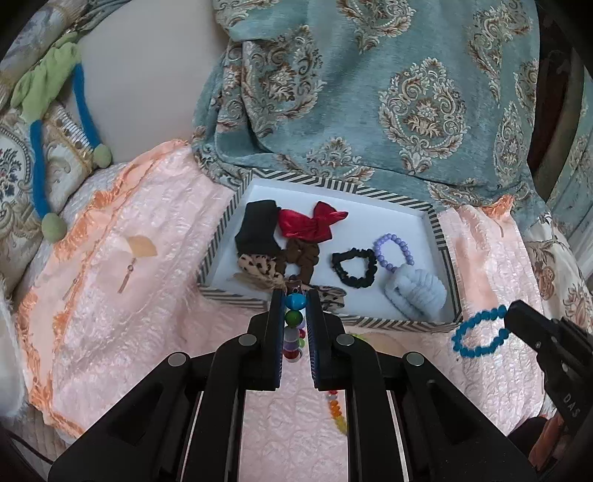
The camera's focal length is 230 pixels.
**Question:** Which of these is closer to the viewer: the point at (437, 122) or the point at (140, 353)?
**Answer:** The point at (140, 353)

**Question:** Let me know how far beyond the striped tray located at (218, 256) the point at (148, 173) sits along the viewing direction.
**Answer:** Approx. 10.5 centimeters

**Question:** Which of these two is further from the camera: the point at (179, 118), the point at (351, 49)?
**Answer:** The point at (179, 118)

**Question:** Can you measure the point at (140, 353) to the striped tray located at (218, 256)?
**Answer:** Approx. 15.7 centimeters

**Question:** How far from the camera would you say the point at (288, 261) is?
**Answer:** Approx. 28.4 centimeters

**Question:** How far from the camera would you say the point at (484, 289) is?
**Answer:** Approx. 28.8 centimeters

